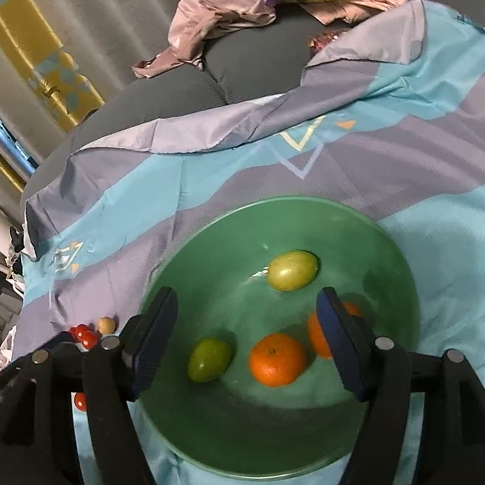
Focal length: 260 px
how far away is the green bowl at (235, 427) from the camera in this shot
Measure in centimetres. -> about 15.5 centimetres
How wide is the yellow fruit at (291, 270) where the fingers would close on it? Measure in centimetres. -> about 3.4 centimetres
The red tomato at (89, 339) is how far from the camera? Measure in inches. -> about 11.6 inches
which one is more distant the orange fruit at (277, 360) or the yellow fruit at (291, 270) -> the yellow fruit
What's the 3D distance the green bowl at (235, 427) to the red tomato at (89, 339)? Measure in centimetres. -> about 26.0 centimetres
